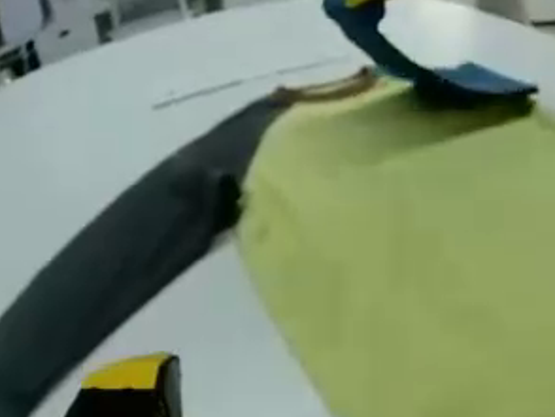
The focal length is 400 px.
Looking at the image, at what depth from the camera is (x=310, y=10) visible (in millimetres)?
863

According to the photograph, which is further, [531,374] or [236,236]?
[236,236]

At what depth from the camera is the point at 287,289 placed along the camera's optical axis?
240 millimetres

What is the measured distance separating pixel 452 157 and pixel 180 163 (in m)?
0.25

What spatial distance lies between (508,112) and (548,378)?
1.007ft

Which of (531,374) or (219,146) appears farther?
(219,146)

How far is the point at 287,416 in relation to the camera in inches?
6.98

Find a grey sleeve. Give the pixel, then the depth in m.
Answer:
[100,287], 0.265 m

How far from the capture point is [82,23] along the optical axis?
193.9cm

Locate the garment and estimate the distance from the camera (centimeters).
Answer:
[459,257], 23.1 centimeters

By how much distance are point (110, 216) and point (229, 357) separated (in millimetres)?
184

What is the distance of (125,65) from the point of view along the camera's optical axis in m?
0.73

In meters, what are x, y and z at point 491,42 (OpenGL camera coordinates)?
(0.350, 0.288, -0.570)

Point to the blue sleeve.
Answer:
[431, 74]

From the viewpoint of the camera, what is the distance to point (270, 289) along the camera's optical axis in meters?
0.24

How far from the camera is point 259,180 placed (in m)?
0.33

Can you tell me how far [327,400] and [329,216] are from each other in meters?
0.14

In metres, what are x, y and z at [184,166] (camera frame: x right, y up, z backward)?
(-0.089, 0.037, -0.369)

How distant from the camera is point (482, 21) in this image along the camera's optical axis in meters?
0.69

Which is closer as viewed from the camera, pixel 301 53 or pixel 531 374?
pixel 531 374
